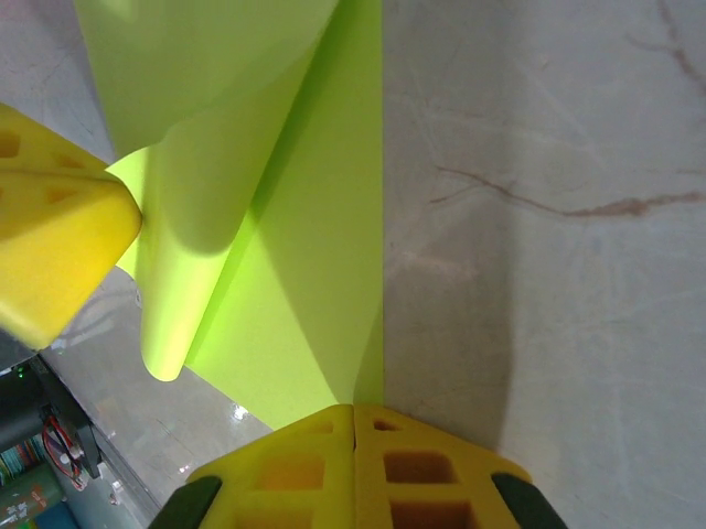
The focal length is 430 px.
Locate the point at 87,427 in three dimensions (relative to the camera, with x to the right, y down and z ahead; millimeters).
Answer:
(-207, 128, 340)

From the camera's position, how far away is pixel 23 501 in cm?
65.9

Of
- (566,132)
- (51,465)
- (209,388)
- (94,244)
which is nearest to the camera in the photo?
(566,132)

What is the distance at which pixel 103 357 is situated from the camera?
23.2 cm

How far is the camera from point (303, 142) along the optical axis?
0.248 feet

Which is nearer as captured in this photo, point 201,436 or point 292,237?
point 292,237

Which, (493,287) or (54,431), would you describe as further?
(54,431)

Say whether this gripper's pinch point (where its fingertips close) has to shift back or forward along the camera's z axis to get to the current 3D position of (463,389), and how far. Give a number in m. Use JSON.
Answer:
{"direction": "back", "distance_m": 0.022}

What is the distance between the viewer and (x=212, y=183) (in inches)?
3.28

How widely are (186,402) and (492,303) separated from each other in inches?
5.53

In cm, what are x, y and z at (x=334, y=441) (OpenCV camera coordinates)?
(-0.2, 3.0, 7.4)

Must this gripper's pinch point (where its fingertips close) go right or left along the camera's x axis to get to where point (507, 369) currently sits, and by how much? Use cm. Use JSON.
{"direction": "right", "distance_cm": 2.2}

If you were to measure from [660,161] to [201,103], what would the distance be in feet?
0.269

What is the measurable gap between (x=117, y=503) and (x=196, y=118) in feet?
1.299

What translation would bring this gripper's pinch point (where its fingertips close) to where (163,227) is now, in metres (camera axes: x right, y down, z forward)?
(-0.042, -0.044, 0.003)

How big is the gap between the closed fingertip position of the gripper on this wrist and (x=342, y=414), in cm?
1.1

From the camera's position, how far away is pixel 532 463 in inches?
2.64

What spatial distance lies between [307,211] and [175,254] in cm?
3.6

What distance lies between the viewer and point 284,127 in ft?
0.254

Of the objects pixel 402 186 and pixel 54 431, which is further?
pixel 54 431

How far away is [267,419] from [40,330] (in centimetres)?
6.0

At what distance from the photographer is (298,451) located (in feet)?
0.235

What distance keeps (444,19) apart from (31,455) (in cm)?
87.8

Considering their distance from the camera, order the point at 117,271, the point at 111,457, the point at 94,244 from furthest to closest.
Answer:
1. the point at 111,457
2. the point at 117,271
3. the point at 94,244

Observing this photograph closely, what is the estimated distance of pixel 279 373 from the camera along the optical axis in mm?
109

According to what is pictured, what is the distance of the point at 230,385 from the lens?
0.131 meters

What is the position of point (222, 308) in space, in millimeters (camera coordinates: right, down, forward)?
(-34, 11, 117)
